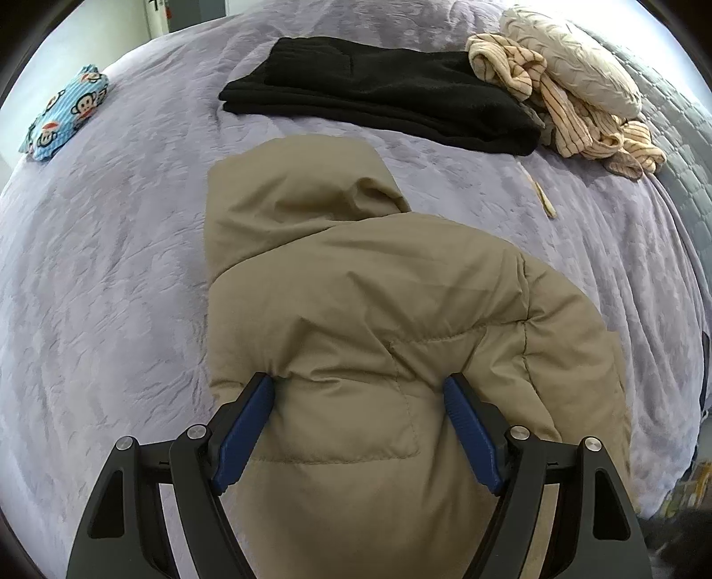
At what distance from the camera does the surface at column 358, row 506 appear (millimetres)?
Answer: Maybe 89 millimetres.
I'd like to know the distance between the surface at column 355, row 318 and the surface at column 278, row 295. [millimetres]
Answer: ~34 millimetres
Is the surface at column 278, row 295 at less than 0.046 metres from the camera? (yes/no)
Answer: no
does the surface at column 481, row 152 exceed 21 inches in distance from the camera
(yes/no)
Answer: no
